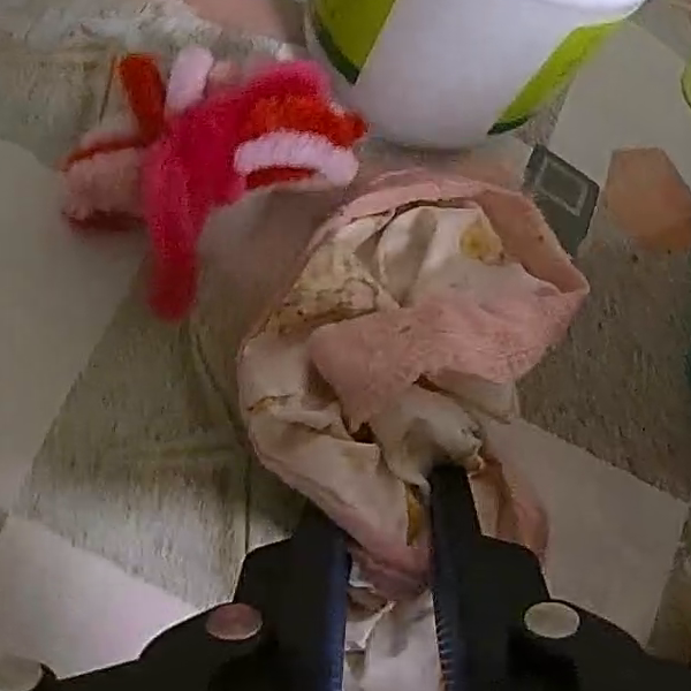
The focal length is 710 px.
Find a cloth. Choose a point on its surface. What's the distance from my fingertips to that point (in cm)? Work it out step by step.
Where the fingertips would meet: at (378, 491), depth: about 13.1 cm
Cloth: at (385, 365), depth: about 11.5 cm
Forward = object depth - fingertip depth = 11.5 - 13.1 = -1.6 cm
Right of the fingertips: about 0.1 cm
Down from the fingertips: about -2.5 cm
Total distance = sqrt(forward^2 + right^2 + down^2) = sqrt((-1.6)^2 + 0.1^2 + (-2.5)^2) = 3.0 cm
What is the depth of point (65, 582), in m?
0.111
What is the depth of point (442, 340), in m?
0.118
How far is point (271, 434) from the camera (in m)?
0.112
